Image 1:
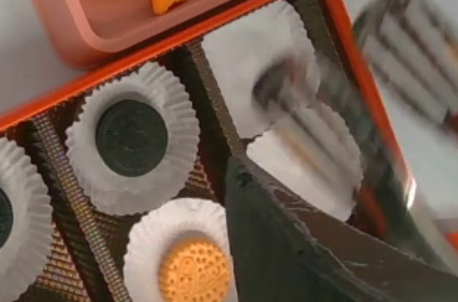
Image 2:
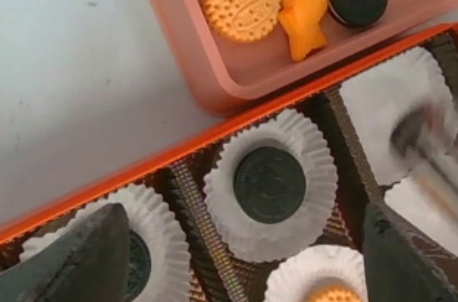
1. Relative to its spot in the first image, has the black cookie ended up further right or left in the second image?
right
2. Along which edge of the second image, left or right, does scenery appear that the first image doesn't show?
left
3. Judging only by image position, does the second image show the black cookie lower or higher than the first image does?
lower
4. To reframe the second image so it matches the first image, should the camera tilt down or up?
down
